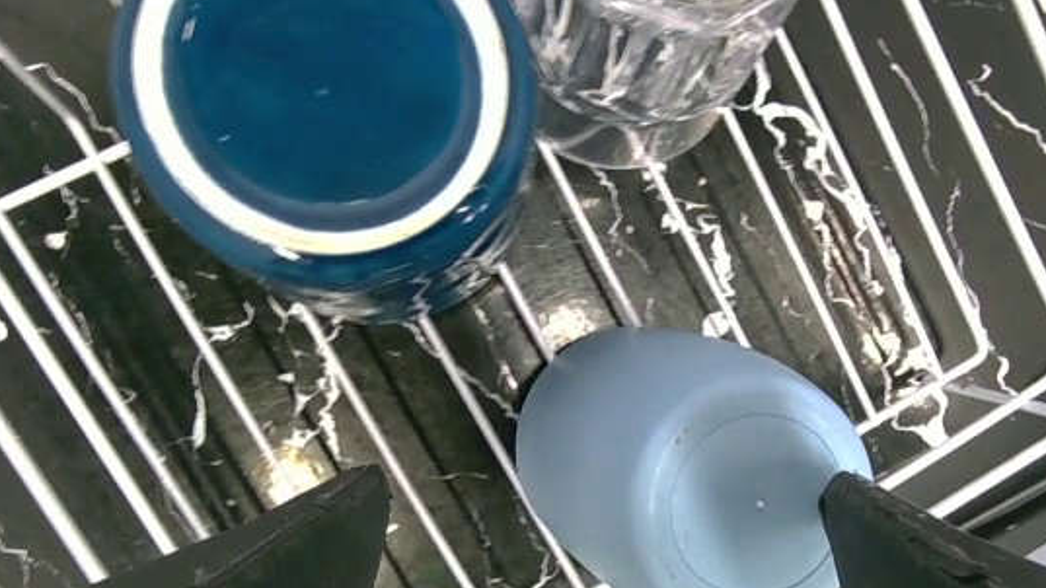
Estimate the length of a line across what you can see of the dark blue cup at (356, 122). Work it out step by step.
Actual span ≈ 7.8 cm
Edge pixels: (121, 122), (532, 122)
Span in pixels = 532 − 121 = 411 px
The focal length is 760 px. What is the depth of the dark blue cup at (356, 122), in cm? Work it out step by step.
Distance = focal length × actual span ÷ span in pixels = 760 × 7.8 ÷ 411 = 14.4 cm
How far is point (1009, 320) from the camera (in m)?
0.293
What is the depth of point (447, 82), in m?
0.153
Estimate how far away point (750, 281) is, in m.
0.276
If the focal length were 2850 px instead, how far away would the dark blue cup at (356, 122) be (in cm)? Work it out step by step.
Distance = focal length × actual span ÷ span in pixels = 2850 × 7.8 ÷ 411 = 54.1 cm
